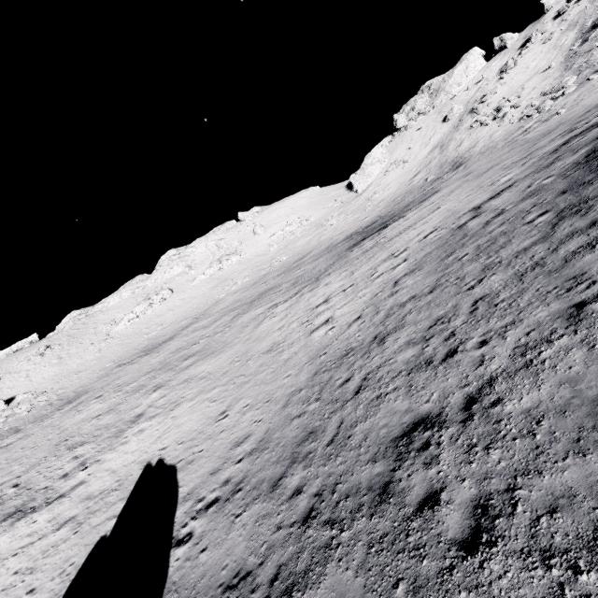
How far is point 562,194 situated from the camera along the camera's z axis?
37.8 feet

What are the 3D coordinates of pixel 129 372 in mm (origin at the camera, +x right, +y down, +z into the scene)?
(-19054, 8241, 33594)

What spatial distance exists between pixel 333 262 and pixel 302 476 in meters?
22.1

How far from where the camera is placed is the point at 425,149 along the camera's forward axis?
53.7 m

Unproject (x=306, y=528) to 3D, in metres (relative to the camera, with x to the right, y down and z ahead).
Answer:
(0.17, 5.65, 7.36)

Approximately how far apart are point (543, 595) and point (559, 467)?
181 cm

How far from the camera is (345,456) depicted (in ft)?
27.7

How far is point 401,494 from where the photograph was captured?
250 inches

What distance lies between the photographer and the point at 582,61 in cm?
3484

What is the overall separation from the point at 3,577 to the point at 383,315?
20.9 metres

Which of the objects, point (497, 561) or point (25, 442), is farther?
point (25, 442)

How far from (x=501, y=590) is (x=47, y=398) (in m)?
49.6

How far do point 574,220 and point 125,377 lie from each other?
123ft

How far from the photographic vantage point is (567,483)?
460 centimetres

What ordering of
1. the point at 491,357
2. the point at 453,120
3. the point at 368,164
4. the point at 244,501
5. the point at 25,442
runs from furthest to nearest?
the point at 368,164 → the point at 453,120 → the point at 25,442 → the point at 244,501 → the point at 491,357

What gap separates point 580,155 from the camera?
534 inches

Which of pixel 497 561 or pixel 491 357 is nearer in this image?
pixel 497 561

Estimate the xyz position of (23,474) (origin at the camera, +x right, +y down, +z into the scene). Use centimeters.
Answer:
(-1989, 1266, 2161)

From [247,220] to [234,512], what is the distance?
73.5 metres

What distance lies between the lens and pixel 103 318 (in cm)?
5912

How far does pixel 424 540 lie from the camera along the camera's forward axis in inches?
210

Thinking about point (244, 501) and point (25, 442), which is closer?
point (244, 501)

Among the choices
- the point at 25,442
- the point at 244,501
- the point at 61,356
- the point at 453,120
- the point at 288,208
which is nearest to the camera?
the point at 244,501
